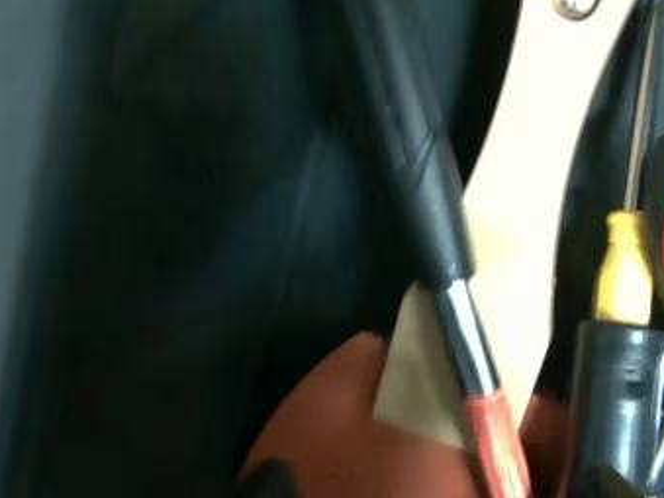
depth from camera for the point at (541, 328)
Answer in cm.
13.7 cm
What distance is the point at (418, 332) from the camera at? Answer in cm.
14.5 cm
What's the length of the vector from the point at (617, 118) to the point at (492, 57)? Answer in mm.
33 mm
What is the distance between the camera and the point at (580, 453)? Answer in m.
0.112 m
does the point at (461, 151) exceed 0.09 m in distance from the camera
yes
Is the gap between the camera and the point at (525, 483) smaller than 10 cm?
no
